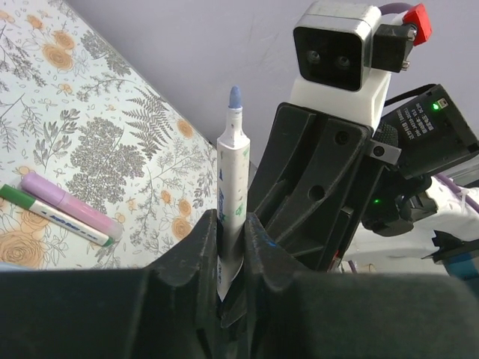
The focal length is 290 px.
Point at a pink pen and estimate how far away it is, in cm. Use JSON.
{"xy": [34, 183], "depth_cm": 29.4}
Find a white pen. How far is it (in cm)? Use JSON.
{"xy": [233, 142], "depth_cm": 10.8}
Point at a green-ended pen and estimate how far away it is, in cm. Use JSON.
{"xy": [17, 197], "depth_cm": 28.7}
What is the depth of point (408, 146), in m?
0.21
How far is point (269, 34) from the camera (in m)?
0.51
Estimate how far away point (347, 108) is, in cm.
17.4
